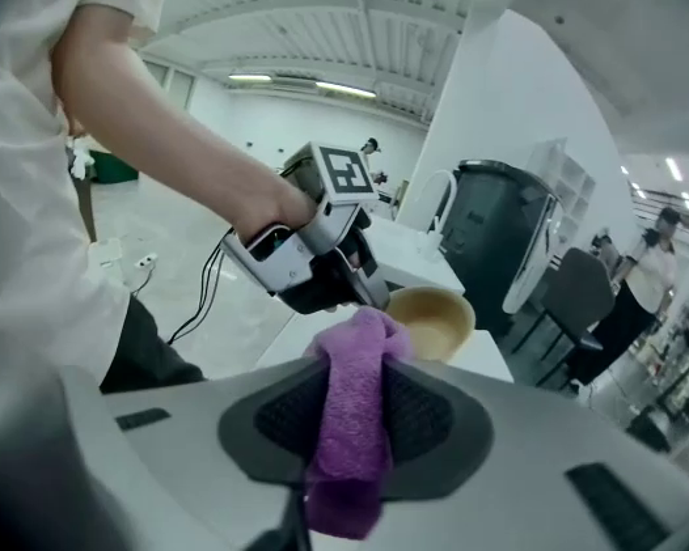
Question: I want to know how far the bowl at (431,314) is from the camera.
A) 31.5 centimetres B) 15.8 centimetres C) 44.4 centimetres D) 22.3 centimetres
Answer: D) 22.3 centimetres

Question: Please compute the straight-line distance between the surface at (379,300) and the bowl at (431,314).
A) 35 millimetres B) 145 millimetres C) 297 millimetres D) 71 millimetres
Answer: D) 71 millimetres

